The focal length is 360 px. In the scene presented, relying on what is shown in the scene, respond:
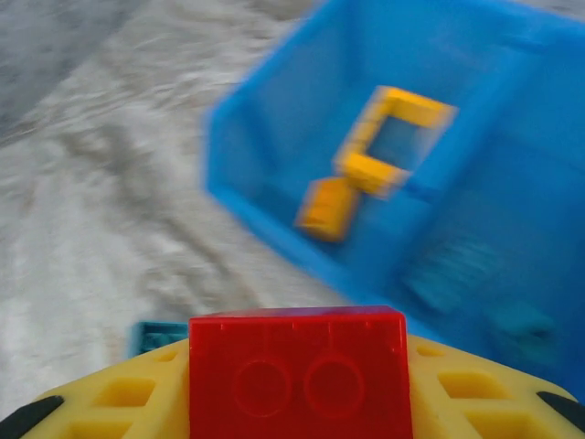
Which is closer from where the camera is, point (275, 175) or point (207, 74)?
point (275, 175)

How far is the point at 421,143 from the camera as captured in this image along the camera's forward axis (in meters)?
0.34

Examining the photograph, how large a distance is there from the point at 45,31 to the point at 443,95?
52.2 centimetres

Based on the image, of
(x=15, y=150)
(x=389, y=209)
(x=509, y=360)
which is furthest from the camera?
(x=15, y=150)

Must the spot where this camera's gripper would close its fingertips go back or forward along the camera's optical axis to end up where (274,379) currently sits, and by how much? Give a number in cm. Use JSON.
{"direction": "back", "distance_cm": 1.8}

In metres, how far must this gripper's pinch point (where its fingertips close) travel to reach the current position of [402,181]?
0.15

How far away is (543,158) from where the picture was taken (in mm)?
316

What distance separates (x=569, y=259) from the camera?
280 millimetres

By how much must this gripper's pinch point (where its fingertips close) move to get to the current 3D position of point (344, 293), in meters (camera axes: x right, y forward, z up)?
(0.034, 0.153, -0.015)

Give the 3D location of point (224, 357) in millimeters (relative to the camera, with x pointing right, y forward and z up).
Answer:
(-15, 78, -30)

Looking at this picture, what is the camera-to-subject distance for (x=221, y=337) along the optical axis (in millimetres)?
79

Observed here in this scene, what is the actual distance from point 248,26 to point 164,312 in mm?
369

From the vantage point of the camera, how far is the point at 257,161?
0.31 metres

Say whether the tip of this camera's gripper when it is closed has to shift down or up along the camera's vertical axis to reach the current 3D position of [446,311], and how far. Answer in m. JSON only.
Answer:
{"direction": "down", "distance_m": 0.032}

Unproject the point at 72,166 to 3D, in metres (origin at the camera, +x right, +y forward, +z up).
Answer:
(-0.255, 0.408, 0.061)

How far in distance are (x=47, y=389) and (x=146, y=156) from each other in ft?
0.79

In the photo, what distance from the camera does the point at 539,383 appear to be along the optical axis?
6.4 cm

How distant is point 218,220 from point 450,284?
0.702ft

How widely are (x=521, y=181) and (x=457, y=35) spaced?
0.14 meters

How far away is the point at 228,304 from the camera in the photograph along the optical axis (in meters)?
0.31

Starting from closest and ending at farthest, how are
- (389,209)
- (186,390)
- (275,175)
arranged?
1. (186,390)
2. (389,209)
3. (275,175)

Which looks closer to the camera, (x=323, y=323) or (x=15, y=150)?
(x=323, y=323)

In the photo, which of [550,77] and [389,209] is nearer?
[389,209]

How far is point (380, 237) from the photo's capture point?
0.20 meters

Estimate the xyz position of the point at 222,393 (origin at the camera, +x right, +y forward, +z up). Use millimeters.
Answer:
(-15, 75, -37)

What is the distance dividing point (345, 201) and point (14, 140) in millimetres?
425

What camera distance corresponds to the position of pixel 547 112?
0.29 metres
